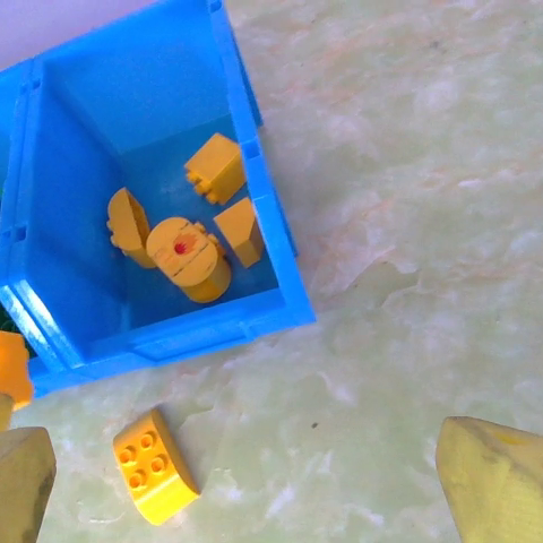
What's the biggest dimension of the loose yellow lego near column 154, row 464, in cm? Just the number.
6.0
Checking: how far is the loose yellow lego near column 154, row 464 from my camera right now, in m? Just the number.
0.264
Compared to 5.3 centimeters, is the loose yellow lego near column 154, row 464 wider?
No
